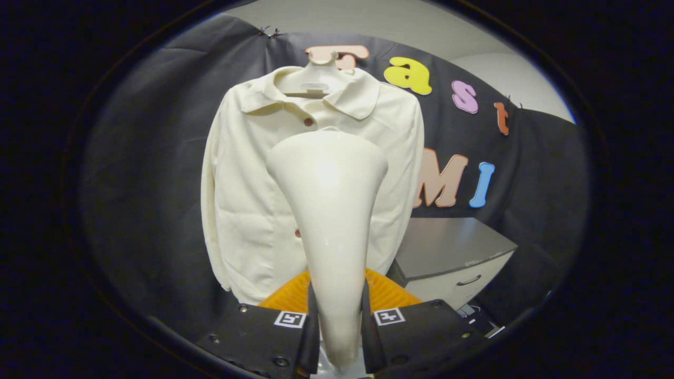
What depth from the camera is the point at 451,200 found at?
2.278 feet

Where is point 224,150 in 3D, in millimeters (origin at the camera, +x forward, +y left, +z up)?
(224, 197, 83)

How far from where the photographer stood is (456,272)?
0.962ft

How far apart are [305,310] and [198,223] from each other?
0.607m

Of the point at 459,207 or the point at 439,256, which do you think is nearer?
the point at 439,256

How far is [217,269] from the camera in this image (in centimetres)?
27.6

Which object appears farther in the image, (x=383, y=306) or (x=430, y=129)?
(x=430, y=129)

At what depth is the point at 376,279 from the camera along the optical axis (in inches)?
4.27

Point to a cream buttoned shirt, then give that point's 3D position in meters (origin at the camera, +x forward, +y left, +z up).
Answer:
[247,189], at (0.241, 0.150, 0.008)

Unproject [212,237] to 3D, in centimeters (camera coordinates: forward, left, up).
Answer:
(25.8, 26.3, -10.2)

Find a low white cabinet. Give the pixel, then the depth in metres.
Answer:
[453,253], 0.342 metres

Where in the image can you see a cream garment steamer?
[329, 210]

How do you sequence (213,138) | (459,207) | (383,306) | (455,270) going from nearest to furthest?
(383,306) → (213,138) → (455,270) → (459,207)

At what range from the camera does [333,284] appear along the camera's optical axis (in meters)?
0.093

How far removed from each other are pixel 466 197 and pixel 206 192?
1.001m

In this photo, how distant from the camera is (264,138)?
22.8 centimetres

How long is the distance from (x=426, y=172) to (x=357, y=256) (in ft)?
2.163

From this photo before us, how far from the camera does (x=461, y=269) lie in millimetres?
292

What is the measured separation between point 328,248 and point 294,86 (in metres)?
0.287

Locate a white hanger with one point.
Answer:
(322, 58)

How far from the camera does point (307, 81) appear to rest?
22.6 cm
